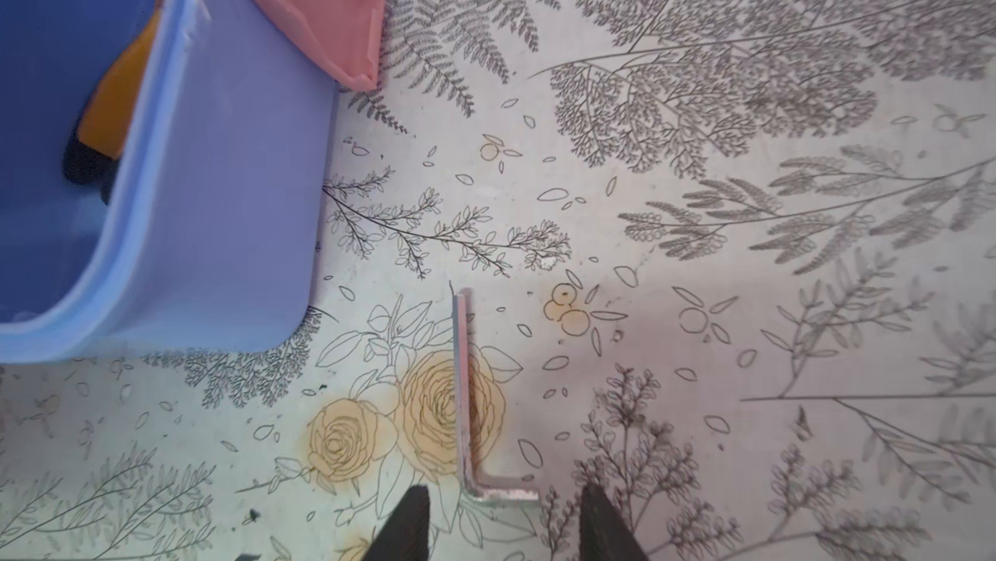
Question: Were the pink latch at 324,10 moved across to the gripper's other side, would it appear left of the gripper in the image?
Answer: No.

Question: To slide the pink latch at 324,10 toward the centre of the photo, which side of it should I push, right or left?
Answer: Left.

